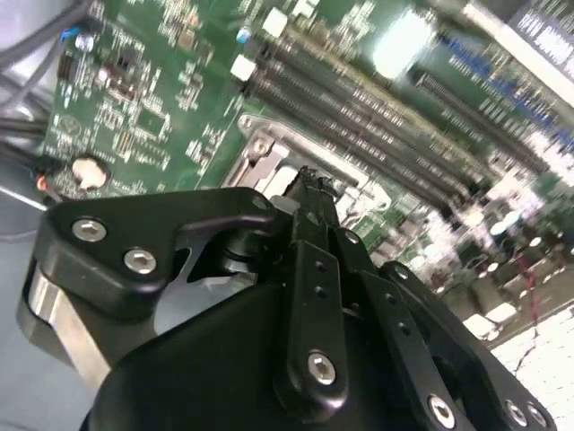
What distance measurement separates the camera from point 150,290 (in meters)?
0.067

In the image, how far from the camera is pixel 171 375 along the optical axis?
0.056 meters

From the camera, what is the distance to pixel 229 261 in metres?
0.107

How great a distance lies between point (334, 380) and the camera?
0.203 ft

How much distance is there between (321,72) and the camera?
17.2 centimetres

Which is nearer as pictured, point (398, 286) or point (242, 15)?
point (398, 286)

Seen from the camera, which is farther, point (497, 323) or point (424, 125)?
point (497, 323)

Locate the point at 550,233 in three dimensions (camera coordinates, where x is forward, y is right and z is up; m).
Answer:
(0.219, 0.165, -0.012)

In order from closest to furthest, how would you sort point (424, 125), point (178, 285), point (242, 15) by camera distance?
point (178, 285) → point (242, 15) → point (424, 125)

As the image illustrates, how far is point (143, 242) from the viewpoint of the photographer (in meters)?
0.075

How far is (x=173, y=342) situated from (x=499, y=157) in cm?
19.6

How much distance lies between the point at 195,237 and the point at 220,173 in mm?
126

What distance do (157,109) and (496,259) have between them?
0.228 m

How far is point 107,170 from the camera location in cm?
21.4

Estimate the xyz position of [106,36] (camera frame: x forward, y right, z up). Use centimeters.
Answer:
(17.1, -8.7, 8.6)

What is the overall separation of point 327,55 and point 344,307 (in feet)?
0.405

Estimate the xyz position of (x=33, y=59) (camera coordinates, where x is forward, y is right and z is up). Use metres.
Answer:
(0.194, -0.139, 0.085)

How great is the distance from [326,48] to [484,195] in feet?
0.383

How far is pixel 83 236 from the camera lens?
0.069 meters

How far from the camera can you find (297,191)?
14.8 cm

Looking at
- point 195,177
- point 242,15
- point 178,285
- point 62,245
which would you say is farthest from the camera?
point 195,177

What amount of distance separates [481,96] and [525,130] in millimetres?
32
